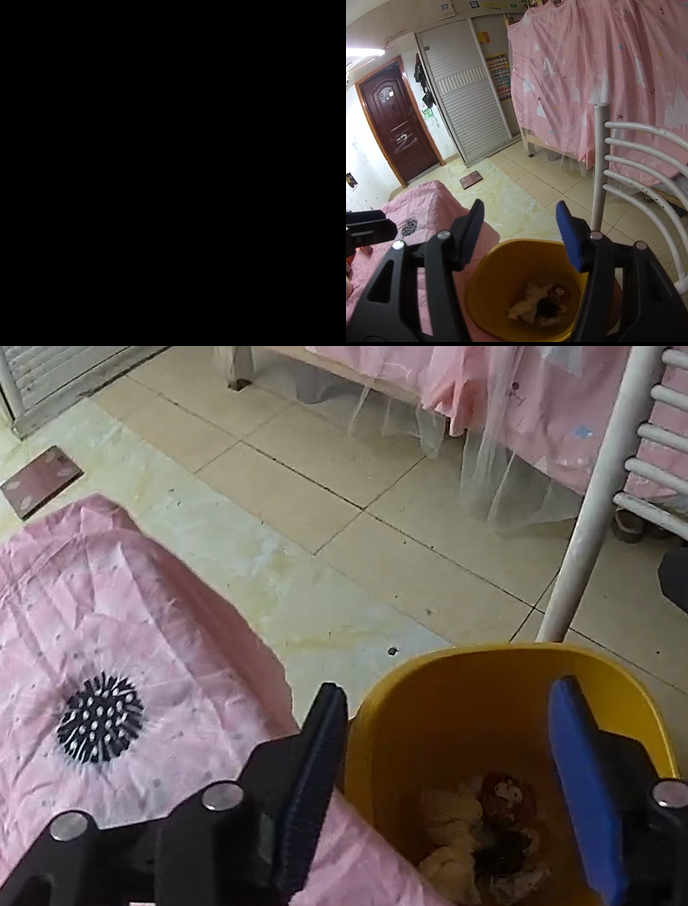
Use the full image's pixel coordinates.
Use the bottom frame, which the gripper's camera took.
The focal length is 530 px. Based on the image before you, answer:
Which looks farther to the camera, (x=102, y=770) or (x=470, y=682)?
(x=470, y=682)

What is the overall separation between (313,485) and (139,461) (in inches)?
23.55

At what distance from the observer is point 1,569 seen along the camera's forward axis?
295 millimetres

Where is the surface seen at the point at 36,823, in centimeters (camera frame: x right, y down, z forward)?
(-15.5, 9.9, 21.8)

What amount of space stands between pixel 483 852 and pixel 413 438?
1.243m

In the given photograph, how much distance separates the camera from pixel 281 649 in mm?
1144

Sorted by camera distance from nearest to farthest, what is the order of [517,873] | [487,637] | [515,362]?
1. [517,873]
2. [515,362]
3. [487,637]

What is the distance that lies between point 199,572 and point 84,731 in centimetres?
107.0

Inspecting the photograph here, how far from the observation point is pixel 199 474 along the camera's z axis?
4.834ft

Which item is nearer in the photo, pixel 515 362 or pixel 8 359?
pixel 515 362

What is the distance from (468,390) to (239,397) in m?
0.944

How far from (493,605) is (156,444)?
1160 mm

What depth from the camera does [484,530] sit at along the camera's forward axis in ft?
4.197

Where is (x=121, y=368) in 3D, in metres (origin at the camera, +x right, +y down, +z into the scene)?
(-0.948, -0.983, 1.834)

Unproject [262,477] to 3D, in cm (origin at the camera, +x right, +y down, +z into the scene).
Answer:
(-23.9, -40.7, 144.4)

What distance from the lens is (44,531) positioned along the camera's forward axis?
31.0 cm

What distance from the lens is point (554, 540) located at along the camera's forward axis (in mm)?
1252

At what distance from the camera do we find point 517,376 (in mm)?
965

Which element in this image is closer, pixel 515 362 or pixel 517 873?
pixel 517 873

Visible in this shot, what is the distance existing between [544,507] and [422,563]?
32.3 cm

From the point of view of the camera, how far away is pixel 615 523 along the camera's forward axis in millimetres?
1226

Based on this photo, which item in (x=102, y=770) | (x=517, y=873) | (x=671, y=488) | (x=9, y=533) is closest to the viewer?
(x=102, y=770)

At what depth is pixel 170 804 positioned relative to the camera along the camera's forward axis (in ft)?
0.730
